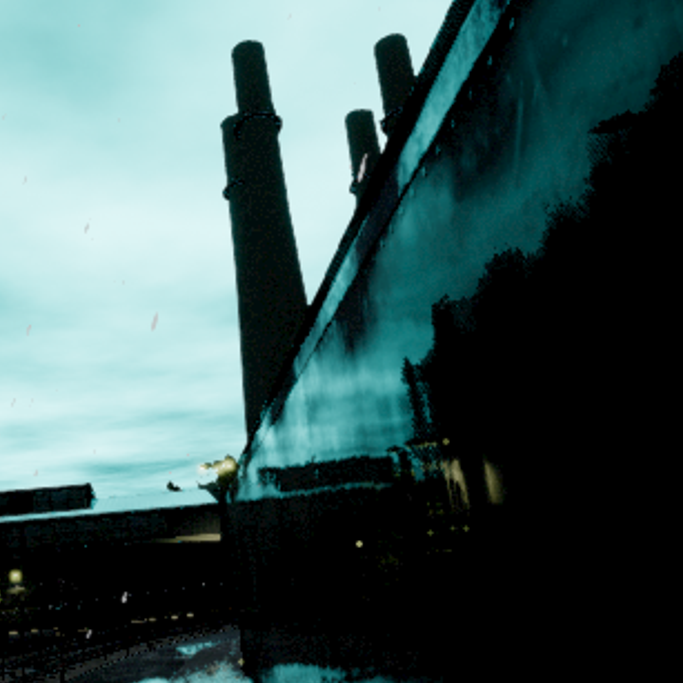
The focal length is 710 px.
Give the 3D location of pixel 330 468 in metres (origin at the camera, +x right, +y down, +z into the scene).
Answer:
(-0.08, 0.69, 3.86)

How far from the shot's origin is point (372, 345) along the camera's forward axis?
9.74 feet

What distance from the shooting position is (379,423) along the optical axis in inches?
116

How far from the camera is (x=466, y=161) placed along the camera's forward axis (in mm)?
2043

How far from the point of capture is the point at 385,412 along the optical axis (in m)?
2.86

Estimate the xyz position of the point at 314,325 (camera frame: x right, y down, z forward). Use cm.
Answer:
(-17, -7, 392)

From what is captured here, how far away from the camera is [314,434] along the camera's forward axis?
419cm

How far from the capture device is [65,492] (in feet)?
170

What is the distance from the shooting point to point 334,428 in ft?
12.1

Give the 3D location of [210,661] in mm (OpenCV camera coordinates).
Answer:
(-3707, 9127, 19271)

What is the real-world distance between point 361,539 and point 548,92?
2.25 meters

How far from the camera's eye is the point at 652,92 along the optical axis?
1.35 meters

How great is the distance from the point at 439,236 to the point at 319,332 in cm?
166

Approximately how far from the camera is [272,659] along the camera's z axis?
702 centimetres
